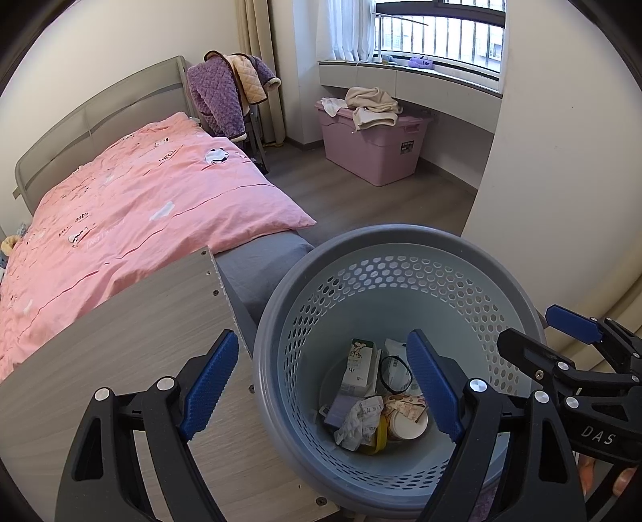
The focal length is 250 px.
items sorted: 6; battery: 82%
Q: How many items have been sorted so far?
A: 6 items
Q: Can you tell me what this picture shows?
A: A gripper with blue pads reaches over a grey basket holding small boxes and other odds and ends, in a room with a bed, a storage bin and a window.
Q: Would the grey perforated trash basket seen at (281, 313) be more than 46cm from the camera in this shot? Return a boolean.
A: False
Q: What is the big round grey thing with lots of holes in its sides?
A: A plastic basket
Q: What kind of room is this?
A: A bedroom
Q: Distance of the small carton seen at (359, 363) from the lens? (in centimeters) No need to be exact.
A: Approx. 35cm.
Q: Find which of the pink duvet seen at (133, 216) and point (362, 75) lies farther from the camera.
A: Point (362, 75).
